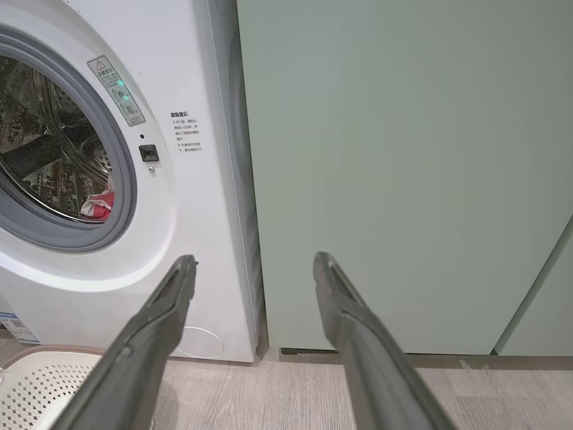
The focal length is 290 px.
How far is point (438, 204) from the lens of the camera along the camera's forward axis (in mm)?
392

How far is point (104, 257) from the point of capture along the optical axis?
47.7cm

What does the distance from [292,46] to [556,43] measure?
256mm

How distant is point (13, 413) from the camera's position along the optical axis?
46.0 cm

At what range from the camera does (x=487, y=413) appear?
554mm

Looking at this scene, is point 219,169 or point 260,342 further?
point 260,342

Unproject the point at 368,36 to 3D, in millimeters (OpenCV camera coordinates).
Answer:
(79, -173, 289)

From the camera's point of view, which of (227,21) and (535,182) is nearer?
(227,21)

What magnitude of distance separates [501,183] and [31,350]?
801 mm

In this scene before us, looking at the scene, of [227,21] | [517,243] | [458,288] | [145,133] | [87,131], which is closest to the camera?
[227,21]

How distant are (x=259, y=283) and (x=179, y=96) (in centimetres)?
34.0

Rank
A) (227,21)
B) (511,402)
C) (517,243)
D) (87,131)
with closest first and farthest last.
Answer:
(227,21)
(517,243)
(511,402)
(87,131)

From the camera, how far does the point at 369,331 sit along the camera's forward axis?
0.242 ft

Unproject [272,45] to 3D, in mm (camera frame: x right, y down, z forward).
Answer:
(-14, -170, 291)

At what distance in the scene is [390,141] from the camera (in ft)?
1.138

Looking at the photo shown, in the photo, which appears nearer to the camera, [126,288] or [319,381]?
[126,288]

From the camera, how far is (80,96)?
0.323m

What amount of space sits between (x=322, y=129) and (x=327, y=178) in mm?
63

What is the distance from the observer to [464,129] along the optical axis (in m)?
0.341

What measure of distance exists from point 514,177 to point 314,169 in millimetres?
238

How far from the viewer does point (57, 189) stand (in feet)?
2.010

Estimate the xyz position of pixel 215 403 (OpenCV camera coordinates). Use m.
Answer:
(-0.139, 0.372, 0.553)

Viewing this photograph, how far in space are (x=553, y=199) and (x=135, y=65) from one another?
522 millimetres
